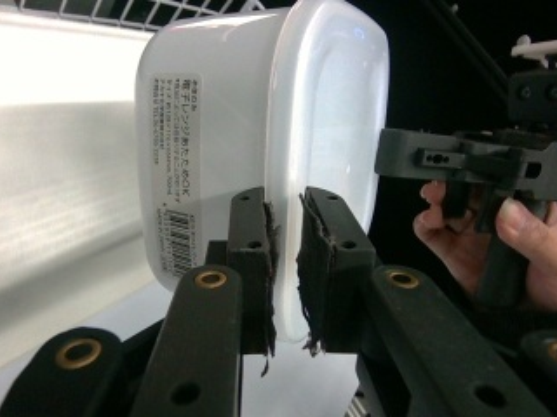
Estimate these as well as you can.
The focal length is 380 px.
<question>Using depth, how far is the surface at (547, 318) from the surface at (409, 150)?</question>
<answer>about 152 millimetres</answer>
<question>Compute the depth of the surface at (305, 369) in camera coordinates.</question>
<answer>about 493 millimetres</answer>
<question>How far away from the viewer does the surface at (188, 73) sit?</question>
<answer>about 145 millimetres</answer>
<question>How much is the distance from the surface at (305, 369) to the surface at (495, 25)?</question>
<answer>about 952 millimetres</answer>
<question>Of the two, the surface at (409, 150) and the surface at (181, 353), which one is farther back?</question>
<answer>the surface at (409, 150)</answer>
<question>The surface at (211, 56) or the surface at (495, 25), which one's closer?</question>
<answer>the surface at (211, 56)</answer>
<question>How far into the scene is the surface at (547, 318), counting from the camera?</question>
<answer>about 252 millimetres</answer>
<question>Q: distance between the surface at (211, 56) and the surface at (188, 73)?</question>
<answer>about 12 millimetres</answer>
